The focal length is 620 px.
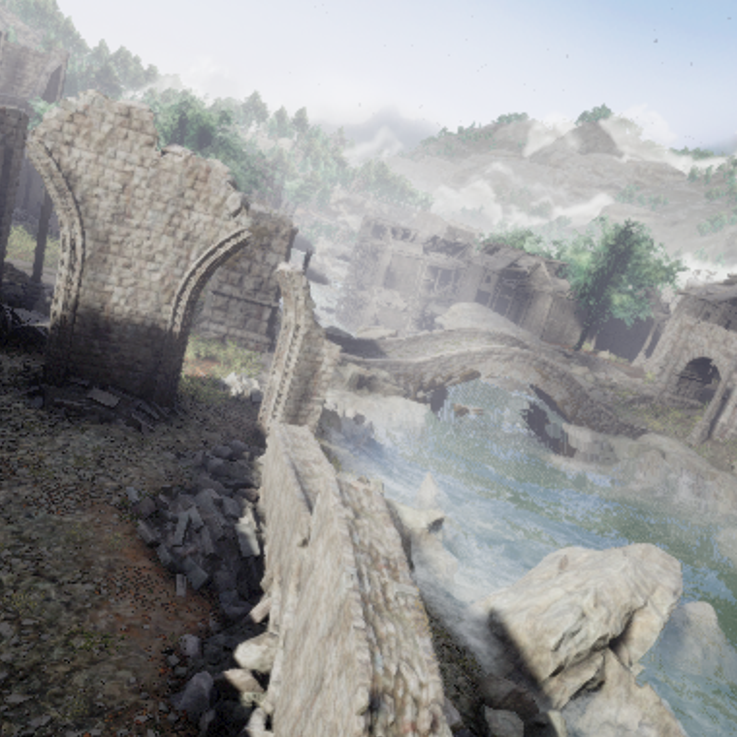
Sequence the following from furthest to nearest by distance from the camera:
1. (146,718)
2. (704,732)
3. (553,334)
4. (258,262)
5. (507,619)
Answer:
1. (553,334)
2. (258,262)
3. (704,732)
4. (507,619)
5. (146,718)

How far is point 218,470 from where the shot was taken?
49.1ft

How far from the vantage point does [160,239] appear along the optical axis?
16.2 metres

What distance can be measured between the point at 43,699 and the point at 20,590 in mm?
2198

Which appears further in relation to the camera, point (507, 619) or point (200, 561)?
point (507, 619)

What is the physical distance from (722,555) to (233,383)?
2150cm

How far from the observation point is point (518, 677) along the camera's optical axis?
12.6 metres

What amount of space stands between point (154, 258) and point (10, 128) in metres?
11.3

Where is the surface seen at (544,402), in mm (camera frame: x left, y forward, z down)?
(-11664, 40765, 2291)

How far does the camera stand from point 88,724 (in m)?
7.20

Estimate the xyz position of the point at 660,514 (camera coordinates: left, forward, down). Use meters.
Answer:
(-13.81, 28.85, 6.94)

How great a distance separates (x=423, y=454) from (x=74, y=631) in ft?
68.1

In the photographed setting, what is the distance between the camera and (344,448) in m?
23.0

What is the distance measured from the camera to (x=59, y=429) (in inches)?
580

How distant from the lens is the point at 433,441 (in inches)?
1172

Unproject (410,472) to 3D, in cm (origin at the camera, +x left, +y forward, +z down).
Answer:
(-174, 2526, 427)

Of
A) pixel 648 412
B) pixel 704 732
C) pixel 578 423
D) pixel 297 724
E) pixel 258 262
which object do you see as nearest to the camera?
pixel 297 724

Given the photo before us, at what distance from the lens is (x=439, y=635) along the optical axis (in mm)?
12983

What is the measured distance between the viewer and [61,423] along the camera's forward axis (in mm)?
15057

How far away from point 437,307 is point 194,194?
210 feet

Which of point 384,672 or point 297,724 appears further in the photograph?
point 297,724

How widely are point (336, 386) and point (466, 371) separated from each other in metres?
8.07

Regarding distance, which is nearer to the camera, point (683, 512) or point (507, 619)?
point (507, 619)
